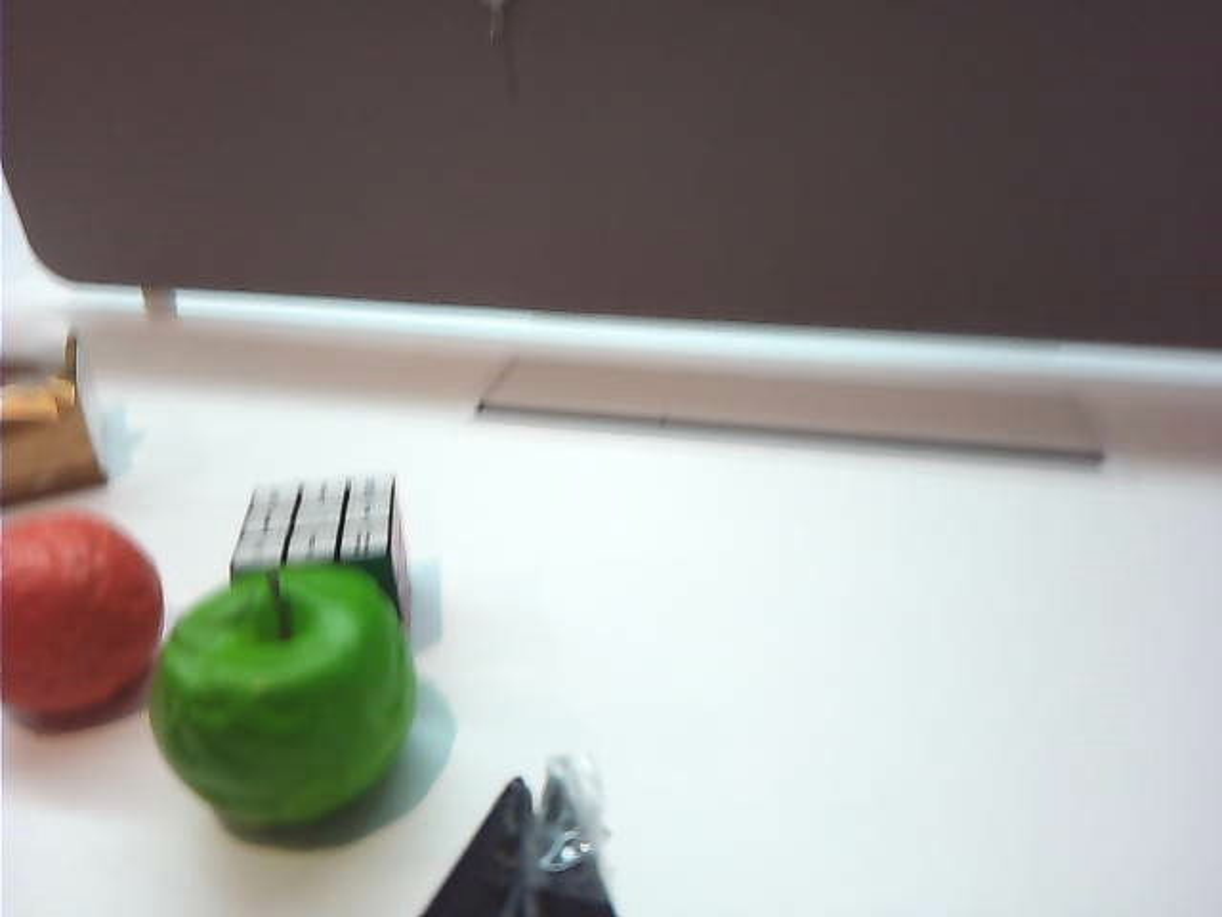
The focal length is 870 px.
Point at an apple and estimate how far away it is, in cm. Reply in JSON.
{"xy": [281, 705], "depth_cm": 25.1}
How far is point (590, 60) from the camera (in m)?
0.547
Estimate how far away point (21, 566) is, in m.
0.303
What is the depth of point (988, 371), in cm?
59.2
